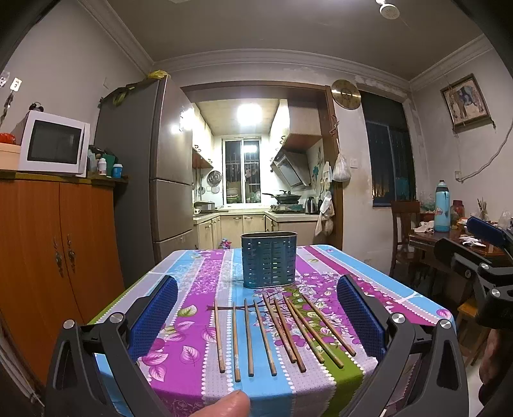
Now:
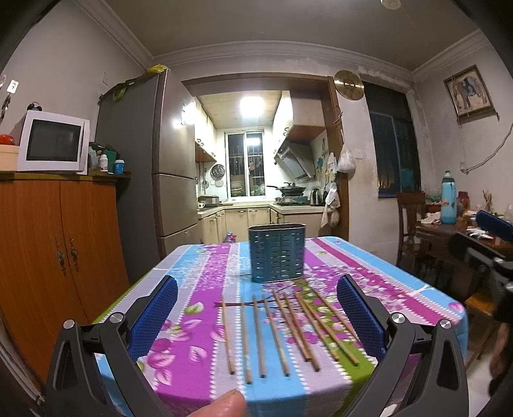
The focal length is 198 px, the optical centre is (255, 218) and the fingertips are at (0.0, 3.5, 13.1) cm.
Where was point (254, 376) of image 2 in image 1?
[242, 375]
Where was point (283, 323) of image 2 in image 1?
[272, 327]
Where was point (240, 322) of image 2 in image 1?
[231, 325]
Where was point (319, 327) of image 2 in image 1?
[306, 331]
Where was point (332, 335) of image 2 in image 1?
[319, 338]
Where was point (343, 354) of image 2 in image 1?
[328, 357]
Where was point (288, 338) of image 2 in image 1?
[276, 340]
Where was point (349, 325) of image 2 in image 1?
[335, 330]
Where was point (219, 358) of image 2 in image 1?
[210, 357]
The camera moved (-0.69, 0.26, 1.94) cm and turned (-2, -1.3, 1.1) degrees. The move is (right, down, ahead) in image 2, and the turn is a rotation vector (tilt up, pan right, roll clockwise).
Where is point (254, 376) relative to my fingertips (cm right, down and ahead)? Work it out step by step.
Match in image 1: (242, 375)
Lens distortion: large, but it mostly cancels out here
With the camera's turn undone = (242, 375) rotated by (2, 1.3, -1.1) degrees = (250, 364)
Parallax in y = 364 - 376 = -12 px
Pixels from centre = 364 - 218 = 146 px
Depth = (focal length * move down - pixels from centre * move ahead) / parallax = (198 * 0.26 - 146 * 1.94) / (-12) = (51.48 - 283.24) / (-12) = -231.76 / (-12) = 19.3 cm
Right of the camera ≈ -0.2 cm
Down from the camera ≈ 20.1 cm
Offset = (right, down, depth) - fingertips = (-0.2, 20.1, 19.3) - (0.0, 3.5, 13.1) = (-0.2, 16.6, 6.2) cm
Would the fingertips close on that exact spot? no
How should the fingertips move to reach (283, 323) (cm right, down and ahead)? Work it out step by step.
Match in image 1: (272, 327)
Lens distortion: too large to triangulate
Depth by eye ≈ 31.7 cm
Right of the camera ≈ 5.0 cm
Down from the camera ≈ 18.9 cm
Offset = (right, down, depth) - fingertips = (5.0, 18.9, 31.7) - (0.0, 3.5, 13.1) = (5.0, 15.4, 18.6) cm
Would the fingertips close on that exact spot? no
